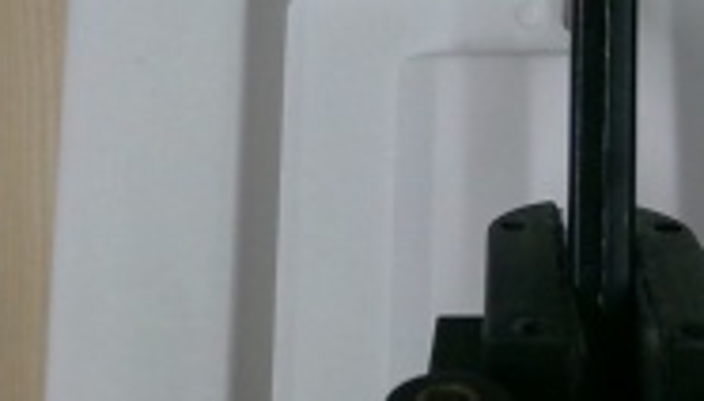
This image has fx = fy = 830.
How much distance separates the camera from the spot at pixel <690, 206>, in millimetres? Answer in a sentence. The depth of the spot at pixel <690, 206> is 108 mm.
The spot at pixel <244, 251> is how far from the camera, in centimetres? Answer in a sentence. Relative to the camera, the spot at pixel <244, 251> sits at a depth of 12.1 cm.
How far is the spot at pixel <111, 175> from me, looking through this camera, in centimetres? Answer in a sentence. From the lens, the spot at pixel <111, 175> is about 12.3 cm away.
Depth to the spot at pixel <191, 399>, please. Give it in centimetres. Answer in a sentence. The camera is separated from the spot at pixel <191, 399> by 11.8 cm.
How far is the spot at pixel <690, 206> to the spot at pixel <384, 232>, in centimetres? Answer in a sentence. A string stretched from the spot at pixel <690, 206> to the spot at pixel <384, 232> would measure 4.3 cm.
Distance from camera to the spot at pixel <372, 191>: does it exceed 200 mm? no
